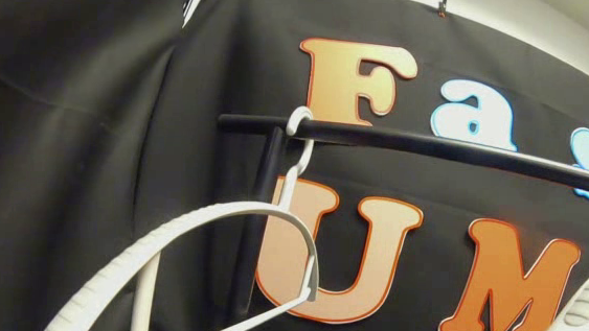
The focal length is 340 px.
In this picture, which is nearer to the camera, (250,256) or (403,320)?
(250,256)

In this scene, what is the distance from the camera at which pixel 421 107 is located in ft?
2.464

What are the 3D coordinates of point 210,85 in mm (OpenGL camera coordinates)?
(-203, 231, -788)

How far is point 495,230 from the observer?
647mm

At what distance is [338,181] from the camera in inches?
27.24

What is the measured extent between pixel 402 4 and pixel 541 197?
729 millimetres

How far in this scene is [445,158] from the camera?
224mm

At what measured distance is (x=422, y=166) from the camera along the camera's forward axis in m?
0.697

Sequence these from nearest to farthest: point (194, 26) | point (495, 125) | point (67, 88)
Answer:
point (67, 88)
point (495, 125)
point (194, 26)

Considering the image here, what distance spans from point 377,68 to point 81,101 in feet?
2.117

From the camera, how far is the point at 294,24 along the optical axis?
837 mm

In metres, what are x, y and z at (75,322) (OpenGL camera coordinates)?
(-0.063, -0.045, -0.069)

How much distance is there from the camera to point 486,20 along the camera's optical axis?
873mm

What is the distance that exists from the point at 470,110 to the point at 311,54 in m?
0.419

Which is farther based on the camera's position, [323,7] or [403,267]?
[323,7]

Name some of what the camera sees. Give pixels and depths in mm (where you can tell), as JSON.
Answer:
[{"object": "black rail", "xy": [482, 158], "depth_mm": 213}, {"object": "empty hanger", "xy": [148, 298]}]

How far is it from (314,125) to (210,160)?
0.536 metres

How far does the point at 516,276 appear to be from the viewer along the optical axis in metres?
0.613
